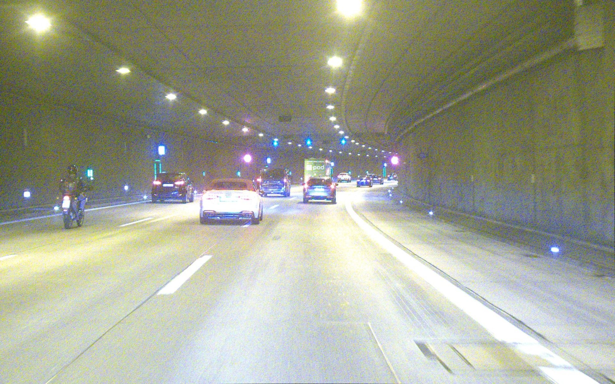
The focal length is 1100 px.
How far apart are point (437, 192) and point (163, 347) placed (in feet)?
146

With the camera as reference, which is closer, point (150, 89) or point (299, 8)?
point (299, 8)

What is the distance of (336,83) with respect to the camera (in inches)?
1710

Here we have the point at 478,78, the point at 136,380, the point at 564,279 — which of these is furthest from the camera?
the point at 478,78

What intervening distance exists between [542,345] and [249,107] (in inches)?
1920

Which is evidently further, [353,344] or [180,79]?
[180,79]

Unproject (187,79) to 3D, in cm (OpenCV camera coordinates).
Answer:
(-432, -396, 4023)

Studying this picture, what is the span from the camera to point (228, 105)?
56710mm

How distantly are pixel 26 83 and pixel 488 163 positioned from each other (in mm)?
16095

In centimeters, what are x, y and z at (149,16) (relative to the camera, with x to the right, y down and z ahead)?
(-345, -378, 2430)

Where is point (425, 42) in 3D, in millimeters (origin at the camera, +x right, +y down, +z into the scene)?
(3313, -3997, 30255)

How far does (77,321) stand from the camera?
1116 cm

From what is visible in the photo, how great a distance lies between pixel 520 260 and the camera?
1983cm

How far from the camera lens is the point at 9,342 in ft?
32.2

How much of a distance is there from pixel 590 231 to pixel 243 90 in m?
26.3

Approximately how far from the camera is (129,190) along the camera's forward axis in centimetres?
5927

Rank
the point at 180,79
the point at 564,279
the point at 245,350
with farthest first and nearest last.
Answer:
the point at 180,79, the point at 564,279, the point at 245,350

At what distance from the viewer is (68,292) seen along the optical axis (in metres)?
14.0

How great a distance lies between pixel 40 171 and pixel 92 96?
6594 mm

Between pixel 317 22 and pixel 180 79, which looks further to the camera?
pixel 180 79

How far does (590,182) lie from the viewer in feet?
72.0

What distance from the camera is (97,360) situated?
8922 millimetres

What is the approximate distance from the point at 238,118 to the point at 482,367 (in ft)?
195
